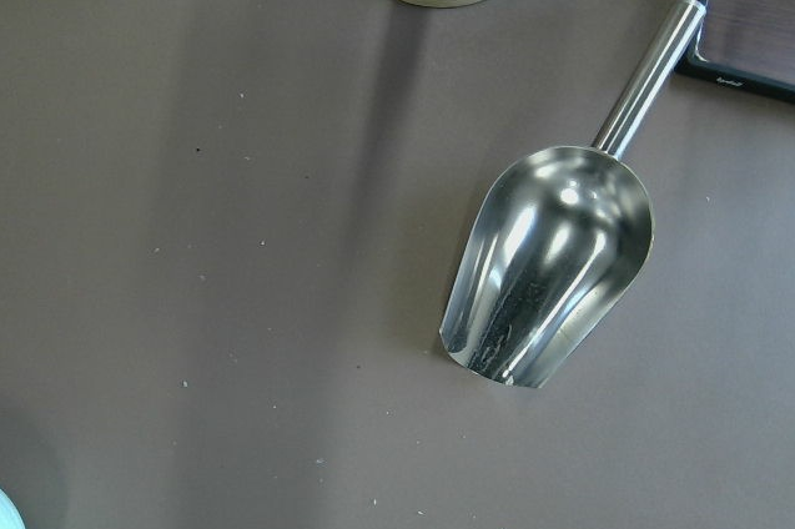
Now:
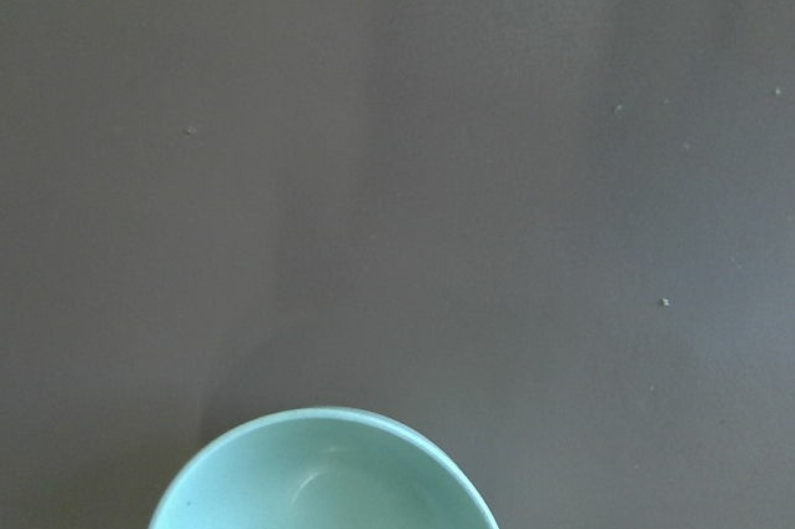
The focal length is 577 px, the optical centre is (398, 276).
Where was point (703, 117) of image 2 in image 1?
[213, 258]
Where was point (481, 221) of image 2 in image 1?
[60, 324]
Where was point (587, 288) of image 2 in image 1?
[133, 373]
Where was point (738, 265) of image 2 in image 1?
[235, 358]
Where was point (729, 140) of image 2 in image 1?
[230, 274]
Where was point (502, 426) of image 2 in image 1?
[72, 469]
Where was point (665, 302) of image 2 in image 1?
[186, 383]
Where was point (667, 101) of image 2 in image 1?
[189, 246]
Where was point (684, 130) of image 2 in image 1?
[200, 266]
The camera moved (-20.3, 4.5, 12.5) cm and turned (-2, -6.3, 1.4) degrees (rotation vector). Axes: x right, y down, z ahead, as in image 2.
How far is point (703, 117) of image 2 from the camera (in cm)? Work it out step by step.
Match in image 1: (213, 258)
Lens distortion: small
With the camera's turn undone = (213, 258) rotated by (2, 6.3, -1.4) degrees = (280, 242)
Disparity in x = 280 − 703 = -423 px
Pixels from centre = 280 − 398 = -118 px
Depth = (focal length × move right − pixels from centre × move ahead) ÷ disparity = (577 × (-20.3) − (-118) × 12.5) ÷ (-423) = (-11713.1 − (-1475)) ÷ (-423) = -10238.1 ÷ (-423) = 24.2 cm
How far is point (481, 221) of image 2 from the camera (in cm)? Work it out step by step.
Match in image 1: (60, 324)
Lens distortion: small
With the camera's turn undone = (60, 324) rotated by (2, 6.3, -1.4) degrees = (142, 309)
Disparity in x = 142 − 481 = -339 px
Pixels from centre = 142 − 398 = -256 px
Depth = (focal length × move right − pixels from centre × move ahead) ÷ disparity = (577 × (-20.3) − (-256) × 12.5) ÷ (-339) = (-11713.1 − (-3200)) ÷ (-339) = -8513.1 ÷ (-339) = 25.1 cm
